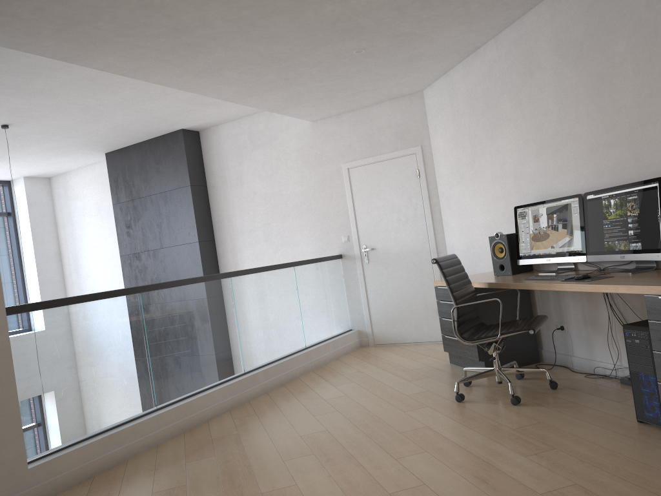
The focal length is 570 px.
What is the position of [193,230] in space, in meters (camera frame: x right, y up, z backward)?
(-1.77, 0.22, -7.40)

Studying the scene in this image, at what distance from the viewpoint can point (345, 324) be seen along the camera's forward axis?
6.62 m

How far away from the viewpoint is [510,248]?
4.53 metres

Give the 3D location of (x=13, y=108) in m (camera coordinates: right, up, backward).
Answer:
(-3.12, 1.38, -5.64)

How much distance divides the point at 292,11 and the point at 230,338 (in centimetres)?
265

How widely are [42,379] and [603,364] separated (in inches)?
145

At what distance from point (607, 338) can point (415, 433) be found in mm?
1584

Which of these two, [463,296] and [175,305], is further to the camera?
[175,305]

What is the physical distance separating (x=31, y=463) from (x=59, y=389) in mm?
433

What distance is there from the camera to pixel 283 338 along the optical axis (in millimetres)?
5526

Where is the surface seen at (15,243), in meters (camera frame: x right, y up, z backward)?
(-4.95, 0.08, -9.00)

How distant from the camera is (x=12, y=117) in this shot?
5935 millimetres

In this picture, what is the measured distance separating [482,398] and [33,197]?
784cm

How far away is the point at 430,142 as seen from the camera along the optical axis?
6.10 meters

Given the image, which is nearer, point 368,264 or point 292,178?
point 368,264

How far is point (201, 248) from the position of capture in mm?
7399

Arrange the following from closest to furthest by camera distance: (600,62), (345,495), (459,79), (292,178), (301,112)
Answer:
(345,495), (600,62), (459,79), (301,112), (292,178)

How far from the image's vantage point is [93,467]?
349cm

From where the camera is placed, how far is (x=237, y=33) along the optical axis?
389cm

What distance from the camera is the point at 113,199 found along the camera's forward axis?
8.11m

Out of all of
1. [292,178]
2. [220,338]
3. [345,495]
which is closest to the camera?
[345,495]

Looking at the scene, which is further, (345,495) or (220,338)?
(220,338)

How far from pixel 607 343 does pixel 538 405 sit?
2.58 ft
